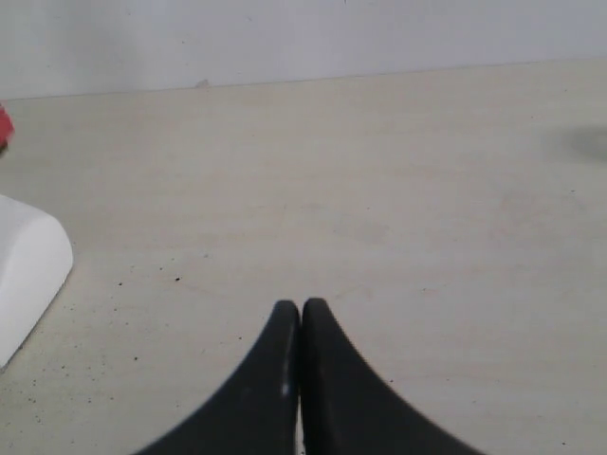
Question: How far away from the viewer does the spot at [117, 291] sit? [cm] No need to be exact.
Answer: about 37 centimetres

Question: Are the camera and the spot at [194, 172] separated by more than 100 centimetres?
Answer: no

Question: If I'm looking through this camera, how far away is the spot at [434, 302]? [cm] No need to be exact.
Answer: about 33 centimetres

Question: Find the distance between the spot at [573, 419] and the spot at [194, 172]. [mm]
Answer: about 393 millimetres

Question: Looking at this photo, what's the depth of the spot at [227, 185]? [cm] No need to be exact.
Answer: about 48 centimetres

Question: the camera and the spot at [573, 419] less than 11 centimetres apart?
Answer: no

